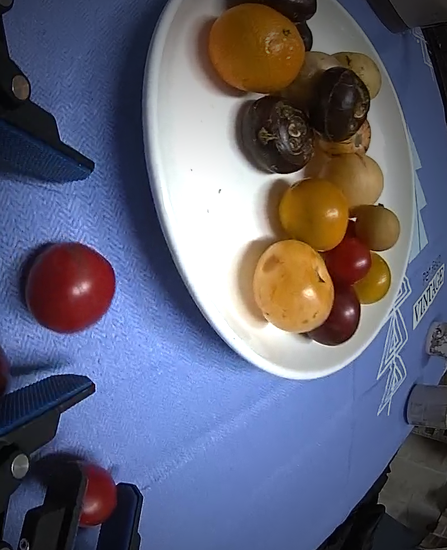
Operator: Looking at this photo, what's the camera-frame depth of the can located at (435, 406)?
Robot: about 40.3 centimetres
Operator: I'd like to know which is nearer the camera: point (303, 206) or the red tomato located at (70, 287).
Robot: the red tomato located at (70, 287)
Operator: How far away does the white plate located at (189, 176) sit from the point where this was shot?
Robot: about 14.9 centimetres
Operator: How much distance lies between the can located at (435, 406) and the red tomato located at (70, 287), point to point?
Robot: about 50.6 centimetres
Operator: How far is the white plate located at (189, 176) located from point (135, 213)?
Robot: about 3.0 centimetres
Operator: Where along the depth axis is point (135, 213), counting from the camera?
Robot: about 14.2 centimetres
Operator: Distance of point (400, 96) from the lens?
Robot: about 34.3 centimetres
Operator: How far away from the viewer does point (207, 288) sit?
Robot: about 14.0 centimetres
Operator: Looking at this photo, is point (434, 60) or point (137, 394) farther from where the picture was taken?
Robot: point (434, 60)
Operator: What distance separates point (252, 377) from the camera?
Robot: about 20.1 centimetres
